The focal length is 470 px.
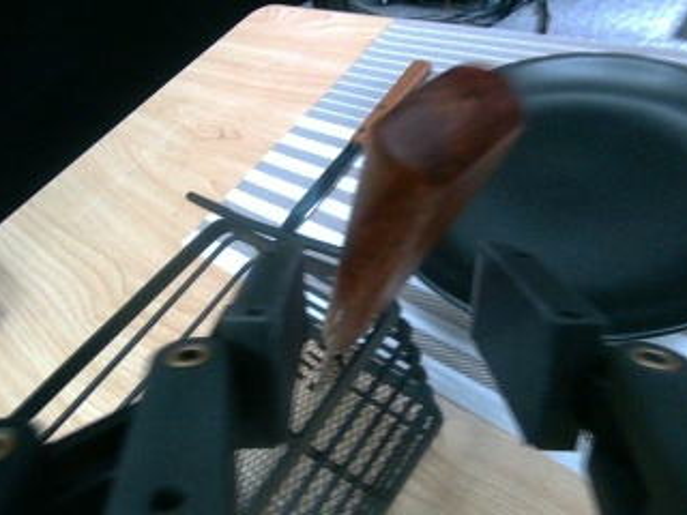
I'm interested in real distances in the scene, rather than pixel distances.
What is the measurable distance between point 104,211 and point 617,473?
1.368 feet

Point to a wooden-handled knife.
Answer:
(389,101)

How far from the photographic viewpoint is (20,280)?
373 millimetres

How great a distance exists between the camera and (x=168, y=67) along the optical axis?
1.082 metres

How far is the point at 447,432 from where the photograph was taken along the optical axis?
0.220m

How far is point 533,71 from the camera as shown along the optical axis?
1.015 feet

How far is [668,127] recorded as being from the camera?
271 mm

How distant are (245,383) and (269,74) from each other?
43.4 cm

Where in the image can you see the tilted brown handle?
(428, 183)

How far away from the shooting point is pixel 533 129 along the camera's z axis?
30.1cm

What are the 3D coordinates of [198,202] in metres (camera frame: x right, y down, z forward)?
(-0.115, -0.043, 0.370)

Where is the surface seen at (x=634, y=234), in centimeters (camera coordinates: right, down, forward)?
(15.2, -1.2, 24.2)

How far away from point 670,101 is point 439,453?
9.60 inches

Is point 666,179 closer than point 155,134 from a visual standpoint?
Yes

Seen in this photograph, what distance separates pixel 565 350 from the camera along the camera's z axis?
0.244ft

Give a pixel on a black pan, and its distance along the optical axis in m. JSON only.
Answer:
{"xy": [642, 183], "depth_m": 0.258}

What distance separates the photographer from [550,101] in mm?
306

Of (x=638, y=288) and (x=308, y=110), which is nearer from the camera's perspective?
(x=638, y=288)

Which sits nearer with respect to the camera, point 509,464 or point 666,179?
point 509,464

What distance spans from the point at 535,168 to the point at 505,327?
224 mm
